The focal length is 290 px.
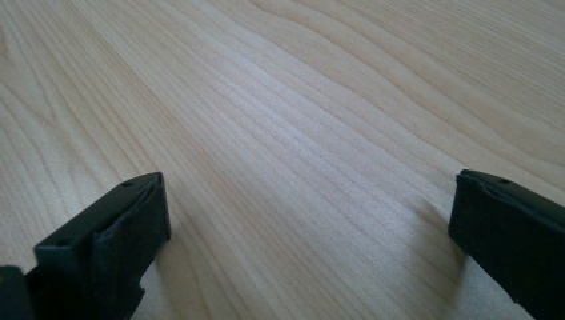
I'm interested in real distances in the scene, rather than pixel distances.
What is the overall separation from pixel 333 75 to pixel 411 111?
3.6 cm

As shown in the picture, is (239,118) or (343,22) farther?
(343,22)

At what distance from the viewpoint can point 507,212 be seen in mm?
66

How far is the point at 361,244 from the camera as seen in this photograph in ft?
0.309

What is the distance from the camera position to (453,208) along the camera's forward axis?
82 mm

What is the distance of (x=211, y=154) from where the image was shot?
0.358 ft

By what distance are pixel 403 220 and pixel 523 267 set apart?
36 millimetres

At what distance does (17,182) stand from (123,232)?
75 mm

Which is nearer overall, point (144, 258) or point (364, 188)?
point (144, 258)

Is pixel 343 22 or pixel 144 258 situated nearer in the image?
pixel 144 258

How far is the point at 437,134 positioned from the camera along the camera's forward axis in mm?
113

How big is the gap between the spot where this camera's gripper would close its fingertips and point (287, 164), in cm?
1.0

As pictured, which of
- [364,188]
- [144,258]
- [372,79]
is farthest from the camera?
[372,79]

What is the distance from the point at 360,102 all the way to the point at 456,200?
55mm

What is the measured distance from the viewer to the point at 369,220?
9.8 cm

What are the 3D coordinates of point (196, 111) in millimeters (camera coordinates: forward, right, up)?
(118, -35, 20)

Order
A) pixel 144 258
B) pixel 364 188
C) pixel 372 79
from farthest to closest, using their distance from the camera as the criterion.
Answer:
pixel 372 79 → pixel 364 188 → pixel 144 258

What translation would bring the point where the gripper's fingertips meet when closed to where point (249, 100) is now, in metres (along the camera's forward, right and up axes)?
(0.008, -0.022, 0.031)

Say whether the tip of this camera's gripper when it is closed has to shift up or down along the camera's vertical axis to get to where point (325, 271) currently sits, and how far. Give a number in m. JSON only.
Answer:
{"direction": "down", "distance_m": 0.028}

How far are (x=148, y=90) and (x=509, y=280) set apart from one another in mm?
136

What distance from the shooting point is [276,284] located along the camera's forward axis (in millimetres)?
89

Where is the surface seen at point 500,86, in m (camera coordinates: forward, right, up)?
(0.124, 0.094, 0.032)

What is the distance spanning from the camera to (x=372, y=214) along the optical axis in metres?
0.099

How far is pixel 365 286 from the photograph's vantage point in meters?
0.088

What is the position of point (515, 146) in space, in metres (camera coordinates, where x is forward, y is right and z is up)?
(0.111, 0.090, 0.005)

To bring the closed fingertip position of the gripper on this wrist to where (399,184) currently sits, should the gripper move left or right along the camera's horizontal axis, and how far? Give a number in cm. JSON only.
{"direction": "right", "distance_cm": 3.3}

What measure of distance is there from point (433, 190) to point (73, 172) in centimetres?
13.1
